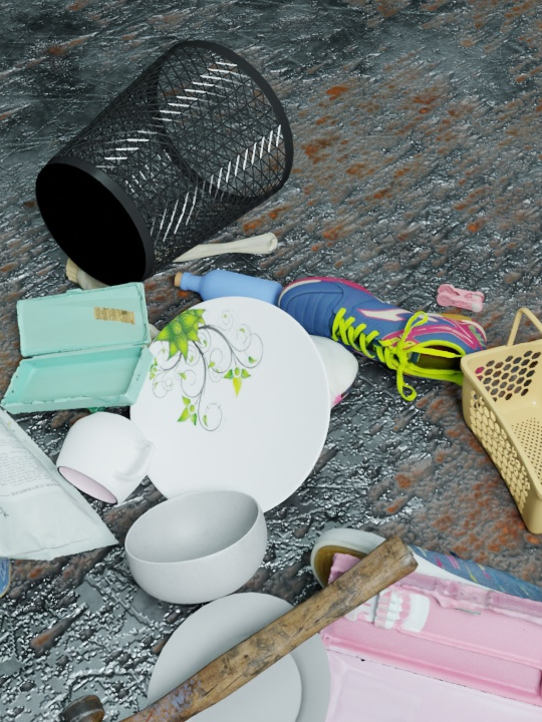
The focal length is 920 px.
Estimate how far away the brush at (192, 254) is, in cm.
116.6
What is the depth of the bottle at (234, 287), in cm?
112.1
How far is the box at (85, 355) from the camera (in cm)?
100.3
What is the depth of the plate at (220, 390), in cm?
95.3
